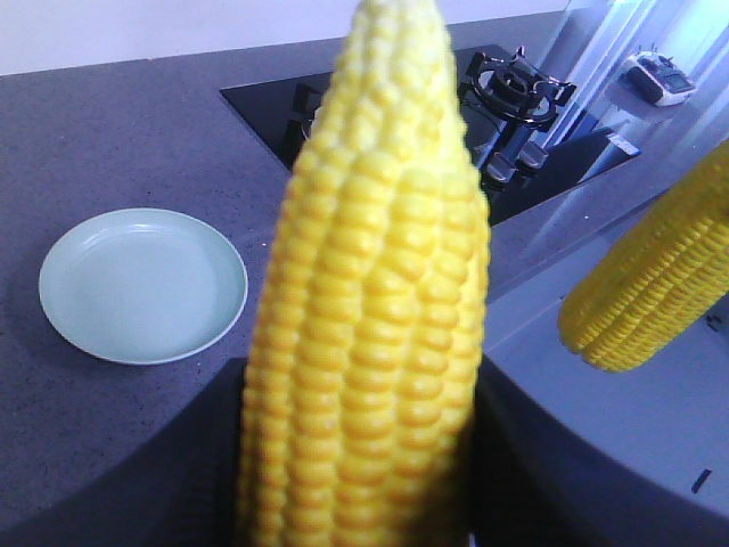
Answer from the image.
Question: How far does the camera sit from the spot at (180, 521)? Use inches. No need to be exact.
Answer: Looks like 3 in.

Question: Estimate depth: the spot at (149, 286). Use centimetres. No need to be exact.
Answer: I'd estimate 58 cm.

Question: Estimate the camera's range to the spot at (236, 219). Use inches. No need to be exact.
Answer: It's about 27 in away.

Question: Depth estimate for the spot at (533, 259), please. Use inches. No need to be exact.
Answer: The depth is 31 in.

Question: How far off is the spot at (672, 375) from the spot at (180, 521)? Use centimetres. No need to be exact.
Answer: It's about 229 cm.

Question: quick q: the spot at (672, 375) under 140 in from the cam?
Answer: yes

